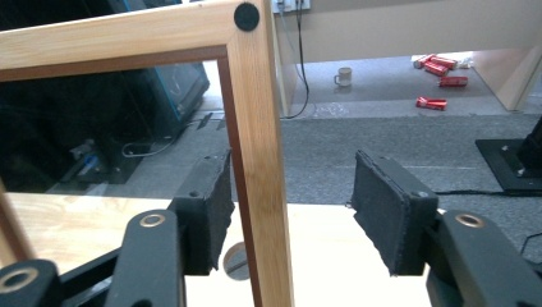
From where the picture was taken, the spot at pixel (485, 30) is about 1.206 meters away.
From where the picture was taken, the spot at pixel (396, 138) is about 1.377 meters away.
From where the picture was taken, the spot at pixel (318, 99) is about 1.749 meters away.
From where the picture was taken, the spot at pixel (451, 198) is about 1.078 meters away.
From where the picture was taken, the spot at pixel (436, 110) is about 1.484 meters away.
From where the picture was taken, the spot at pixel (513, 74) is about 1.372 meters away.
